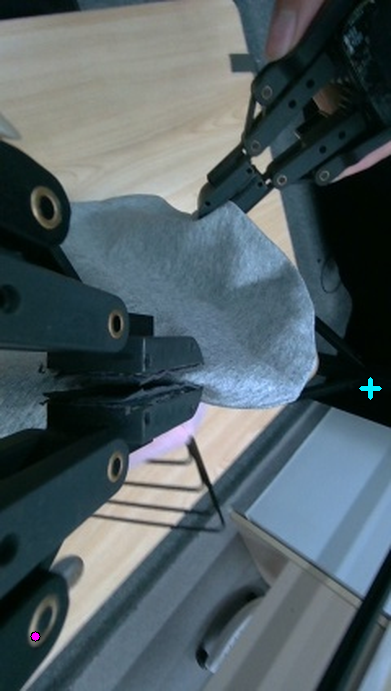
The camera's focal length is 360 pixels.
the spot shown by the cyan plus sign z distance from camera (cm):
147.1
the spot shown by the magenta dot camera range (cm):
5.1
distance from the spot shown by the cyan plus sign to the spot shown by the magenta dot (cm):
161.3
